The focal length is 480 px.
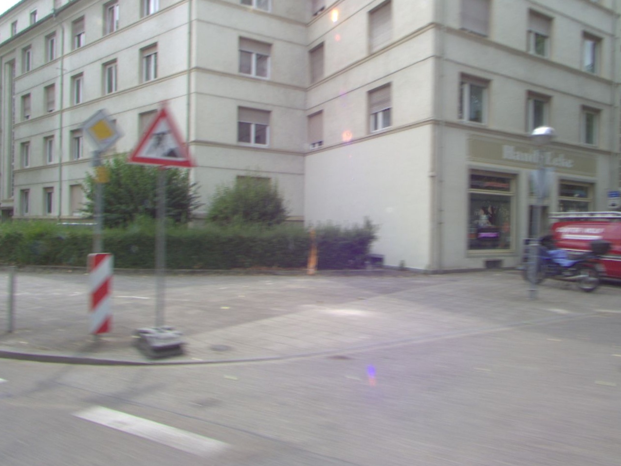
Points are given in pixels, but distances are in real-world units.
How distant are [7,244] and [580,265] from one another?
17436 mm

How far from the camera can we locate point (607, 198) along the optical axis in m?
19.8

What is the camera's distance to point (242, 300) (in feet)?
31.5

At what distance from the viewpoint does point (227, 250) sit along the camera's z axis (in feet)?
46.4

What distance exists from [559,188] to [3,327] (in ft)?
60.1

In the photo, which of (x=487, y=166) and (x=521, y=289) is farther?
(x=487, y=166)

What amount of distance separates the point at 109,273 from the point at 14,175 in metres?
35.2

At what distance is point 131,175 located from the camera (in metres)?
16.8

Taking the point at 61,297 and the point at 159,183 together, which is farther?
the point at 159,183

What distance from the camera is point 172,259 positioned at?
14370 mm

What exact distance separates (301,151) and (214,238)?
32.8ft

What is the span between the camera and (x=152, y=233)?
562 inches

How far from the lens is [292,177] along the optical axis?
74.8 ft

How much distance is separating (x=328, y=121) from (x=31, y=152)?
23.0m

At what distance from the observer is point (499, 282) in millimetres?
13326

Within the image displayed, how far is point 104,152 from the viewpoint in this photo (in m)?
6.54

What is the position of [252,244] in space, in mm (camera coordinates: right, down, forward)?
(-1646, 323, 14100)

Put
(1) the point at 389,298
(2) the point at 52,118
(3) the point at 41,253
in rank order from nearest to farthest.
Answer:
(1) the point at 389,298 → (3) the point at 41,253 → (2) the point at 52,118

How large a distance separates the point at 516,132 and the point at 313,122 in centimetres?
964

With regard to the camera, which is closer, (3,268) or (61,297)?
(61,297)

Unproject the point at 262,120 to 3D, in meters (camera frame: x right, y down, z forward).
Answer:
(-2.17, -5.00, 22.30)

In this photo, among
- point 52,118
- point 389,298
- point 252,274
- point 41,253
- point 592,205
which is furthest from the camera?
point 52,118

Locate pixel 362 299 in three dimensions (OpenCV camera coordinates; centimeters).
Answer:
(110, 134, 996)
